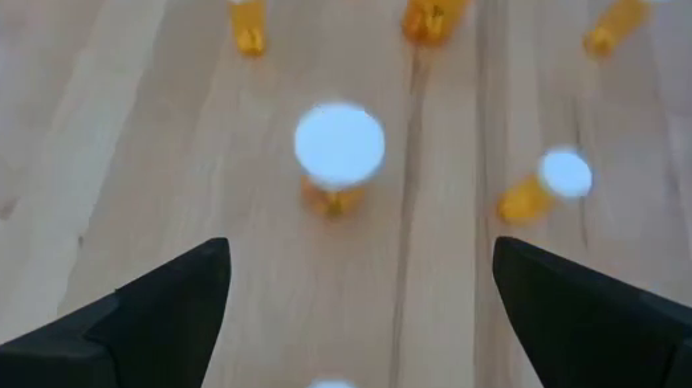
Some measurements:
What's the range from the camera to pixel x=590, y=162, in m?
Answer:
about 0.299 metres
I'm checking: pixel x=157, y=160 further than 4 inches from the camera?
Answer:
yes
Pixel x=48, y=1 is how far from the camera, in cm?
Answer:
about 30.1 centimetres
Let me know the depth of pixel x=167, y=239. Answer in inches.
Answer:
about 9.9 inches
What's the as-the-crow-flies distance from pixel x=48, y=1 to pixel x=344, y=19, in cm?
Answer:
about 21.9 centimetres
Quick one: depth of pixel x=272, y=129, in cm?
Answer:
about 28.3 centimetres
